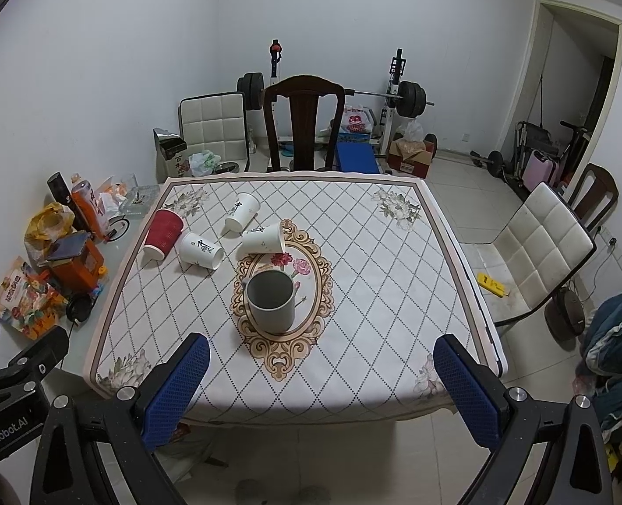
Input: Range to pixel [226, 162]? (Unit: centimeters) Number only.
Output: 148.2
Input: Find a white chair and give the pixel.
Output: [542, 246]
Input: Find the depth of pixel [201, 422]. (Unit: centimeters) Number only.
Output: 43.5
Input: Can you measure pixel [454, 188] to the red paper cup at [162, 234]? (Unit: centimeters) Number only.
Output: 235.3
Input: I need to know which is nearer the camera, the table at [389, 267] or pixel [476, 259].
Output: table at [389, 267]
